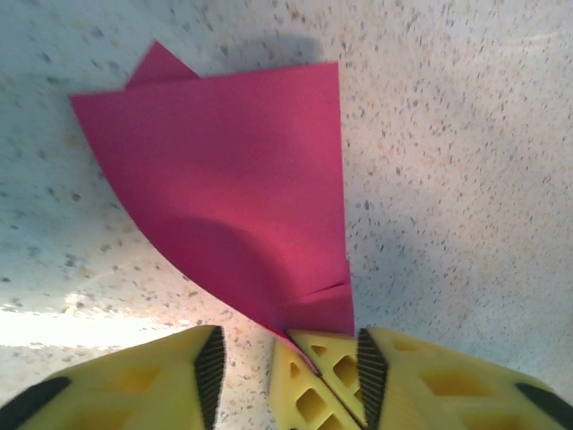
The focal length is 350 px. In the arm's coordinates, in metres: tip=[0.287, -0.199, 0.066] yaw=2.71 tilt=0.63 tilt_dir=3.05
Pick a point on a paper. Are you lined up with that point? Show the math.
Paper: pixel (221, 165)
Going straight down, the gripper lands at: (214, 271)
Offset right in the picture ≈ 0.004 m
Offset up in the picture ≈ 0.041 m
Picture right, in the arm's axes = (cos(yaw), sin(yaw)) = (cos(2.71), sin(2.71)) = (-0.908, 0.418)
Picture up, in the arm's axes = (-sin(yaw), cos(yaw)) = (-0.418, -0.908)
Move = offset right · picture right + offset up · picture up = 0.004 · (-0.908, 0.418) + 0.041 · (-0.418, -0.908) = (-0.021, -0.036) m
Goal = tip + move = (0.287, -0.199) + (-0.021, -0.036) = (0.266, -0.235) m
Length of the move = √((-0.021)² + (-0.036)²) = 0.042 m
Lined up (within 0.02 m)? 0.042 ≥ 0.02, so no
